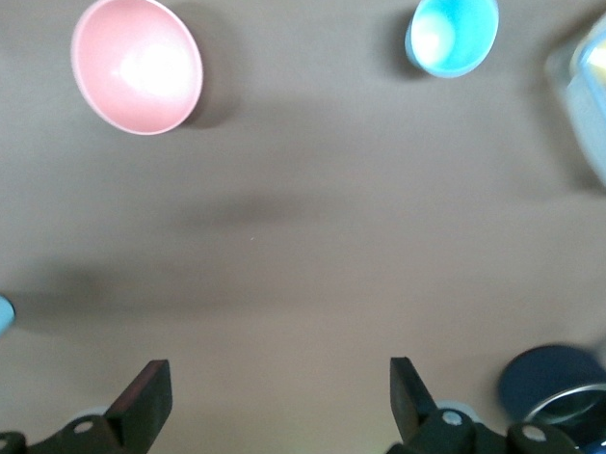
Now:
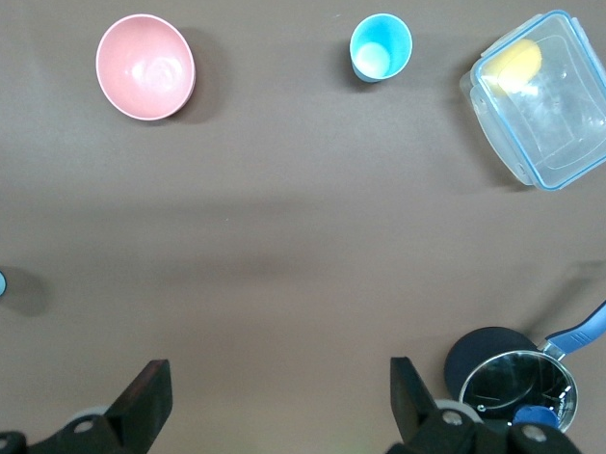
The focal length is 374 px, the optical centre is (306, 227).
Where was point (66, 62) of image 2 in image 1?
[36, 55]
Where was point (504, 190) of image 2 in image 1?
[585, 196]
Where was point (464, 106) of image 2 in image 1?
[548, 95]
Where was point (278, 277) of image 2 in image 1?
[314, 297]
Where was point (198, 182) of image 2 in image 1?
[216, 197]
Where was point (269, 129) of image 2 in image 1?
[298, 132]
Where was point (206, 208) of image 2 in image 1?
[227, 226]
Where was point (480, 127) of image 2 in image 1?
[565, 120]
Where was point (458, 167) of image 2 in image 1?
[531, 170]
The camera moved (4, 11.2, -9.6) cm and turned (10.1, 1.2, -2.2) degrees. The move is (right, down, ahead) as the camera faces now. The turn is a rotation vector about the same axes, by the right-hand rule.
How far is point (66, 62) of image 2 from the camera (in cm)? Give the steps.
Same point in image 1: (36, 55)
Lens distortion: small
Without the rotation = (36, 55) rotated by (-10.1, -1.2, 2.2) degrees = (47, 118)
Parallax in y = 118 - 62 = 56 px
Pixels from centre = 118 - 227 = -109 px
Depth = (focal length * move down - pixels from centre * move ahead) / parallax = (374 * 11.2 - (-109) * (-9.6)) / 56 = (4188.8 - 1046.4) / 56 = 3142.4 / 56 = 56.1 cm
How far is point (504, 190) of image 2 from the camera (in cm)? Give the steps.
Same point in image 1: (585, 196)
Lens distortion: small
Without the rotation = (585, 196) rotated by (-10.1, -1.2, 2.2) degrees = (574, 273)
Parallax in y = 273 - 190 = 83 px
Pixels from centre = 273 - 227 = 46 px
Depth = (focal length * move down - pixels from centre * move ahead) / parallax = (374 * 11.2 - 46 * (-9.6)) / 83 = (4188.8 - (-441.6)) / 83 = 4630.4 / 83 = 55.8 cm
